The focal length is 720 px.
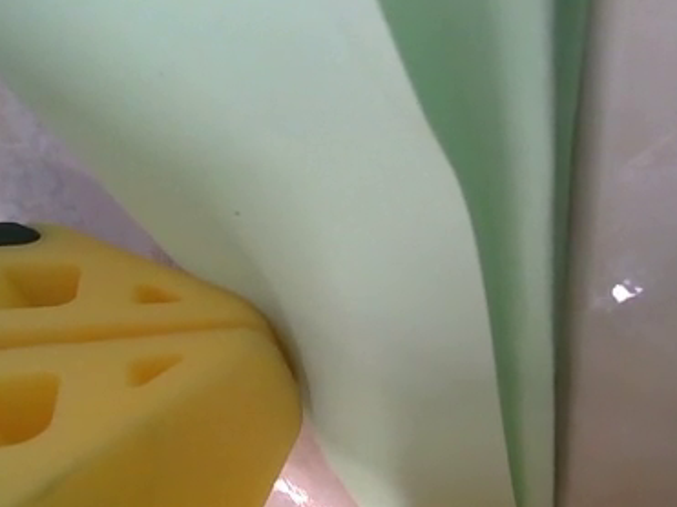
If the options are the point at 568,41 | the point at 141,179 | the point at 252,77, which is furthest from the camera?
the point at 141,179

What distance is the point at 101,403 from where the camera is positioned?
7.3 centimetres

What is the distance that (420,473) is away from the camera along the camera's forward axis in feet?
0.257

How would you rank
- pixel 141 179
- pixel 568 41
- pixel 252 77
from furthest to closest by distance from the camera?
pixel 141 179, pixel 252 77, pixel 568 41

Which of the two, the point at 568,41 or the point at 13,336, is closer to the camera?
the point at 568,41

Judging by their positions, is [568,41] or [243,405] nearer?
[568,41]

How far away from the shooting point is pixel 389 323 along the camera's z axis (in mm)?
72

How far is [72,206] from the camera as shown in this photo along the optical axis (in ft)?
0.410

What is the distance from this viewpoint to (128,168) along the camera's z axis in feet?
0.323

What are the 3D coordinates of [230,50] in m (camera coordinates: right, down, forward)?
(-0.010, -0.019, 0.072)

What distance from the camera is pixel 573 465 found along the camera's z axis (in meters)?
0.061

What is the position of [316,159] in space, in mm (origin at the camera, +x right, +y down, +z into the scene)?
(-2, -9, 70)

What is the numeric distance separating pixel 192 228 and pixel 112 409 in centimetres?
2.7

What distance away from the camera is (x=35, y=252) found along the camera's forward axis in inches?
3.87

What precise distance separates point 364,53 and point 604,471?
1.61 inches

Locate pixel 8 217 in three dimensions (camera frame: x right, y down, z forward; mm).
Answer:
(-66, -7, 153)

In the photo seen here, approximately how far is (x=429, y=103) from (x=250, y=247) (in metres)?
0.034

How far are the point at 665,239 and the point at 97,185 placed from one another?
8.8cm

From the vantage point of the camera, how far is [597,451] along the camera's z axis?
5.8 cm

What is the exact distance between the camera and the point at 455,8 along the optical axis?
0.053 m

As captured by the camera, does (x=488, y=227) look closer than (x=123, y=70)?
Yes
